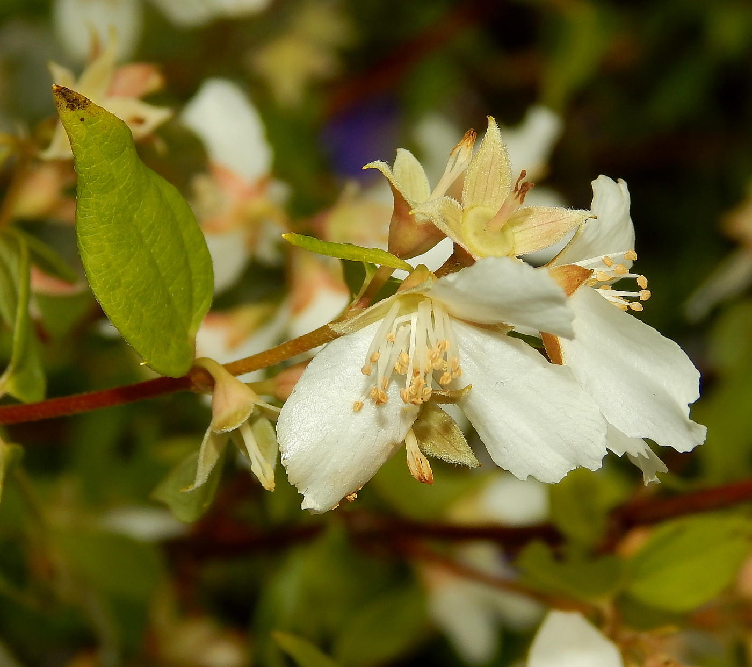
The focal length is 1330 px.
Check whether the distance from the camera to the small green leaflet located at <137, 239> is below 0.058 m. True or false?
Answer: false
Quick one: depth of the cluster of stamens located at <411, 354>? Round it.
Answer: approx. 0.10 m
Guess how far the flower petal located at <335, 428> is from the lens. Round it.
Answer: approx. 0.10 m
In this photo, does the spot at pixel <660, 348> lie less than 0.17 m from the point the shot was taken from? True or false?
Answer: true
Guess how far the spot at pixel <353, 382> is from the lens. Round it.
Answer: approx. 0.10 m
how far apart the flower petal located at <335, 428> and the small green leaflet located at <137, 239>
Round it.
Answer: approx. 0.02 m
